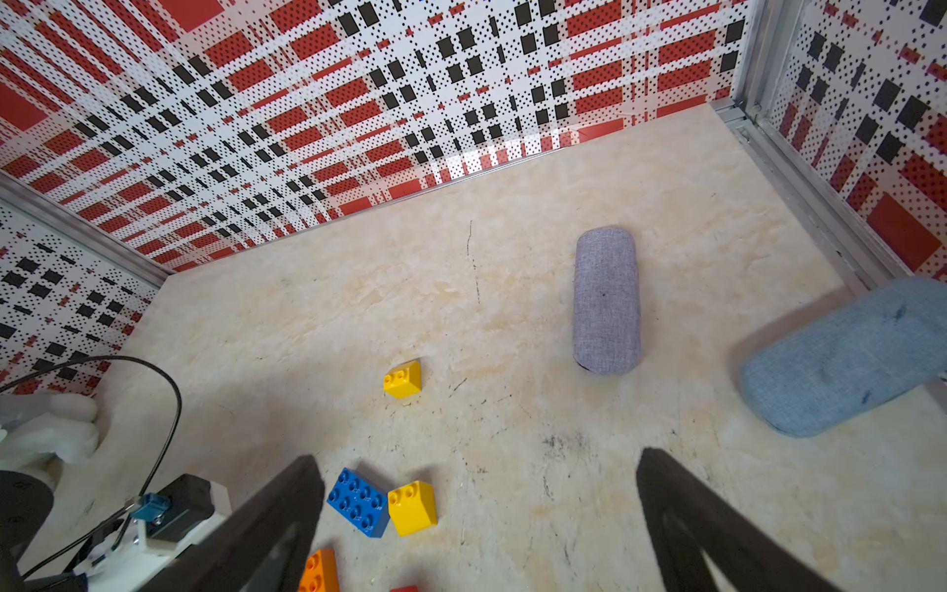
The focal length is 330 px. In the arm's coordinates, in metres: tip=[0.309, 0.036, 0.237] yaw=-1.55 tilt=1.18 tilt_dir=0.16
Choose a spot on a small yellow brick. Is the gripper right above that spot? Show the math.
Small yellow brick: pixel (412, 510)
Going straight down, the gripper lands at: (574, 548)
Offset right in the image: about -0.134 m
Offset up in the image: about 0.027 m
Image right, in the arm's axes = (cos(yaw), sin(yaw)) = (cos(-1.55), sin(-1.55)) = (0.021, -1.000)
Image up, in the arm's axes = (-sin(yaw), cos(yaw)) = (1.000, 0.021)
Move = offset right * image right + offset up * image up = -0.134 * (0.021, -1.000) + 0.027 * (1.000, 0.021) = (0.024, 0.135) m
New position = tip + move = (0.309, 0.036) + (0.024, 0.135) = (0.333, 0.171) m
Length of the move = sqrt(0.024^2 + 0.135^2) = 0.137 m
Lined up (within 0.02 m)? 0.137 >= 0.02, so no
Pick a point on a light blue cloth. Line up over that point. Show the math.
Light blue cloth: pixel (866, 340)
Going straight down, the gripper lands at: (574, 548)
Offset right in the image: about 0.231 m
Offset up in the image: about 0.107 m
Image right, in the arm's axes = (cos(yaw), sin(yaw)) = (cos(-1.55), sin(-1.55)) = (0.021, -1.000)
Image up, in the arm's axes = (-sin(yaw), cos(yaw)) = (1.000, 0.021)
Move = offset right * image right + offset up * image up = 0.231 * (0.021, -1.000) + 0.107 * (1.000, 0.021) = (0.112, -0.229) m
New position = tip + move = (0.309, 0.036) + (0.112, -0.229) = (0.421, -0.193) m
Length of the move = sqrt(0.112^2 + (-0.229)^2) = 0.255 m
Lined up already (within 0.02 m)? 0.255 >= 0.02, so no
